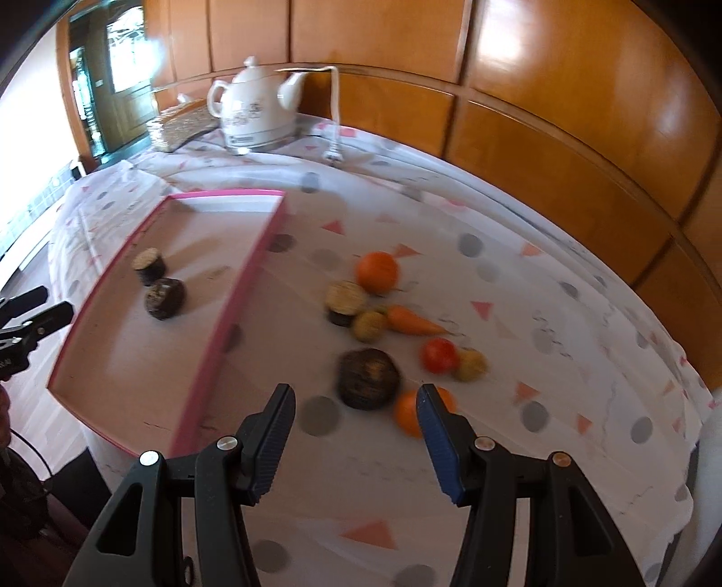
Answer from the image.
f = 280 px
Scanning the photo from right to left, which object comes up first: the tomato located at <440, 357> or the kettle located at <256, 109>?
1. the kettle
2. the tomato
2.
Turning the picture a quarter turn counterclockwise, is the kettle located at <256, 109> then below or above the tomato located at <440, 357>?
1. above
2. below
2.
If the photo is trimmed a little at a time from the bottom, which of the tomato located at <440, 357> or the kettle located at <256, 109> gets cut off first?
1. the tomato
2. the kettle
1.
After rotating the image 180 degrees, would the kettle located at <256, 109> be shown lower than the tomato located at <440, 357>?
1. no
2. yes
2.
